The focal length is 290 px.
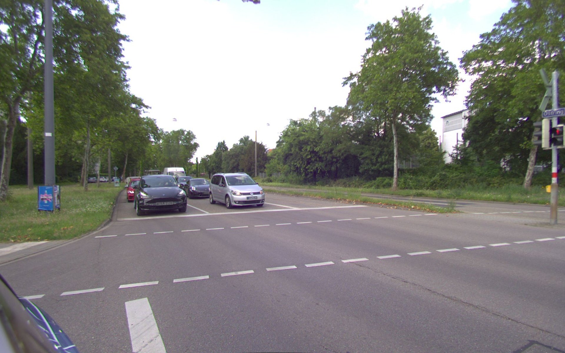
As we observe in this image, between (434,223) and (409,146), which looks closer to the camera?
(434,223)

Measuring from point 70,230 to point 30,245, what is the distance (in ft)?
4.09

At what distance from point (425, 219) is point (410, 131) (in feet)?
76.4

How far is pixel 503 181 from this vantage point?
946 inches

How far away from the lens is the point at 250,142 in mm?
73079

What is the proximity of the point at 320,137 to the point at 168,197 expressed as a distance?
87.0ft

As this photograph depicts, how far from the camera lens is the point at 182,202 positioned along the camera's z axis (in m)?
11.9

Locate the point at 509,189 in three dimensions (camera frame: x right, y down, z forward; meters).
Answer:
(15.18, 0.91, 19.27)

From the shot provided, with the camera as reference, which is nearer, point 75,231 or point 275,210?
point 75,231

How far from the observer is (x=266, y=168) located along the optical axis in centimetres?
6799

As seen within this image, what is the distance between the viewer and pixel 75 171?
71958mm

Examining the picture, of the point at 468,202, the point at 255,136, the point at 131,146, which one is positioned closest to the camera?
the point at 468,202

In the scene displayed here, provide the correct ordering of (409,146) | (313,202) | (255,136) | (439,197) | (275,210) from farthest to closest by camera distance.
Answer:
(255,136), (409,146), (439,197), (313,202), (275,210)

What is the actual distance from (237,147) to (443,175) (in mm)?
59529

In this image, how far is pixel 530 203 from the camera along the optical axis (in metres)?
15.2

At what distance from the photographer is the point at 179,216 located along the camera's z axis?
37.1 ft

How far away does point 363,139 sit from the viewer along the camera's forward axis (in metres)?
33.4

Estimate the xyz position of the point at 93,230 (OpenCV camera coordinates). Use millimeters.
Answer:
(-5333, 1548, 8461)

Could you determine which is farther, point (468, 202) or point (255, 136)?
point (255, 136)

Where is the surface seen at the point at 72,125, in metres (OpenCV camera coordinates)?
(-13.76, -3.25, 19.61)

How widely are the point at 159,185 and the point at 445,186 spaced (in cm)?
2322

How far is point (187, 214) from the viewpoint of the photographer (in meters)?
12.1

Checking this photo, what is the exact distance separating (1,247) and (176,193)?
233 inches
